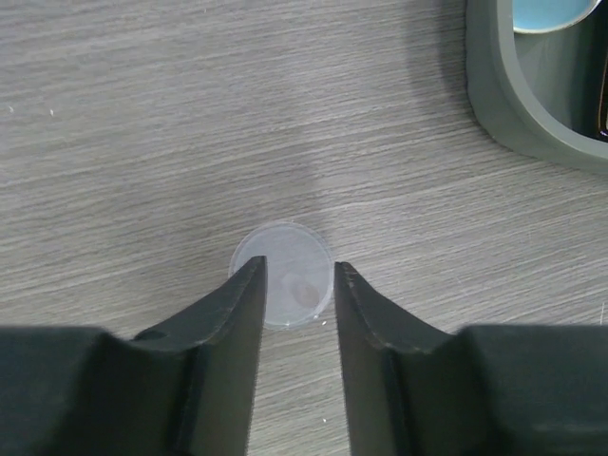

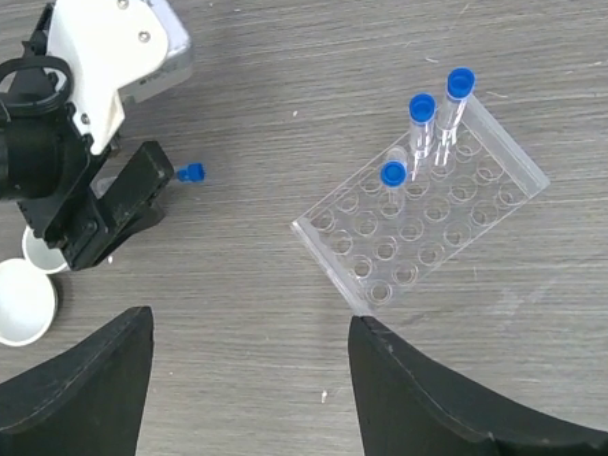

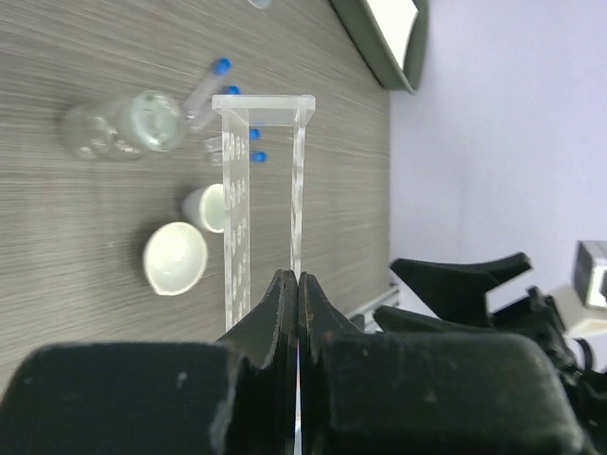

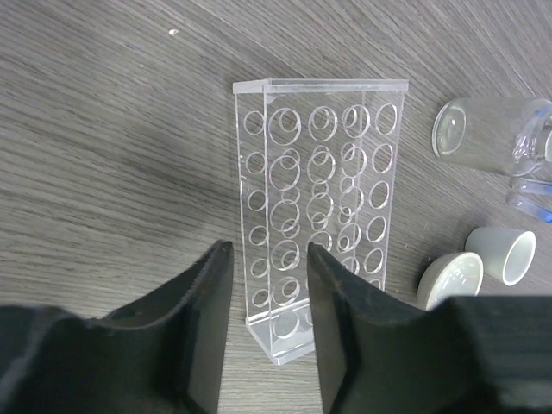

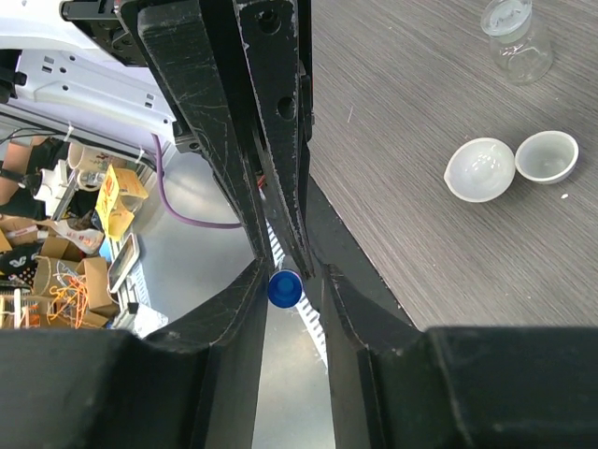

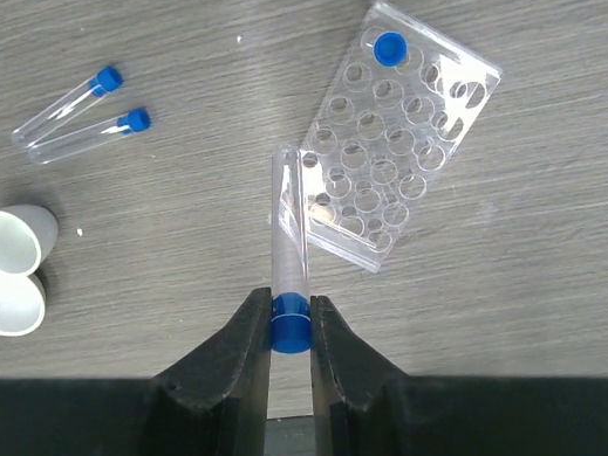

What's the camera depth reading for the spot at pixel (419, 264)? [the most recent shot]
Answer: 12.5 inches
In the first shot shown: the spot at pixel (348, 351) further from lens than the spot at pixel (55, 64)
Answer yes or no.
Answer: no
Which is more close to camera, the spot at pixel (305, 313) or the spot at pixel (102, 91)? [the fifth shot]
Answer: the spot at pixel (102, 91)
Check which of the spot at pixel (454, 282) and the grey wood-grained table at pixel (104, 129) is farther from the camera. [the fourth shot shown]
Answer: the spot at pixel (454, 282)
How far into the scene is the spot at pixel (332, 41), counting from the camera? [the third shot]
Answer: 23.2 inches
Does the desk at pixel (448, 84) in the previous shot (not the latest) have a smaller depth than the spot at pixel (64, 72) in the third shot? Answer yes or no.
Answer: no
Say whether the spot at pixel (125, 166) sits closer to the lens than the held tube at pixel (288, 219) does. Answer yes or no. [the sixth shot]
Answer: no
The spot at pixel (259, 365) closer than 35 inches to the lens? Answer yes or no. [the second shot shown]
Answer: yes
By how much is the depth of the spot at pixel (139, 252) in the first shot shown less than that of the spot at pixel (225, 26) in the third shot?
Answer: 7.4 inches
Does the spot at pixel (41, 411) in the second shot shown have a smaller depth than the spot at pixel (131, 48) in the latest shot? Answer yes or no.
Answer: yes
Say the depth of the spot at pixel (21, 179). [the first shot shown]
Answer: 8.0 inches
